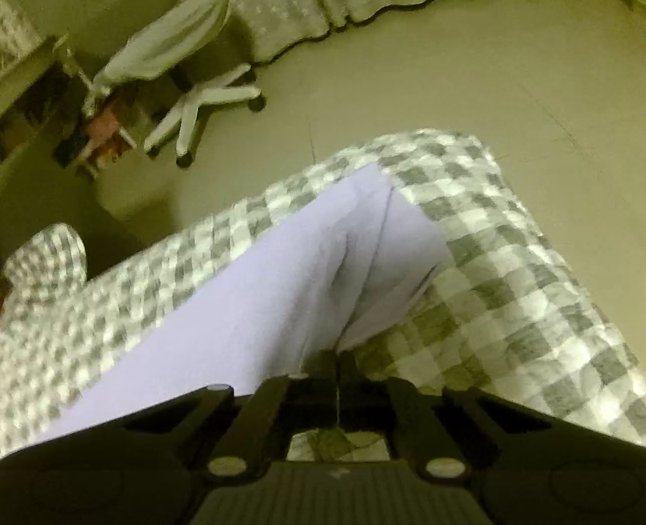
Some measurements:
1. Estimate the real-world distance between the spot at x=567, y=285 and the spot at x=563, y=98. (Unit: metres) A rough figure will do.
Best guess: 0.88 m.
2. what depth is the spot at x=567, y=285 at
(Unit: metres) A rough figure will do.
It's 0.17 m away.
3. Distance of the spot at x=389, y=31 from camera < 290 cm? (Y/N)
Y
